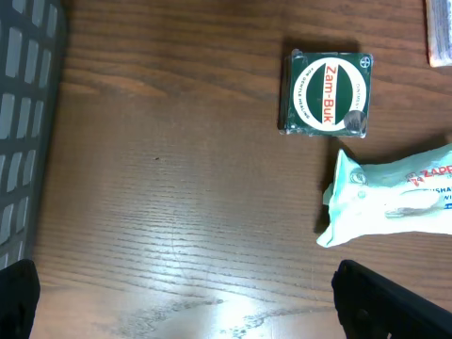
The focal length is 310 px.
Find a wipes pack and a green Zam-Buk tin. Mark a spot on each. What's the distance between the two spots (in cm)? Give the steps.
Wipes pack: pixel (411, 194), depth: about 22.4 cm
Green Zam-Buk tin: pixel (326, 85), depth: about 23.1 cm
Gap across the image: about 10.3 cm
Depth gap = 23.1 - 22.4 = 0.7 cm
Total distance = sqrt(gap across the image^2 + depth gap^2) = sqrt(10.3^2 + 0.7^2) = 10.3 cm
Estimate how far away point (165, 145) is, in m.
0.269
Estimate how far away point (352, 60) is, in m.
0.228
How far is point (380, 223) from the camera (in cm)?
23.4
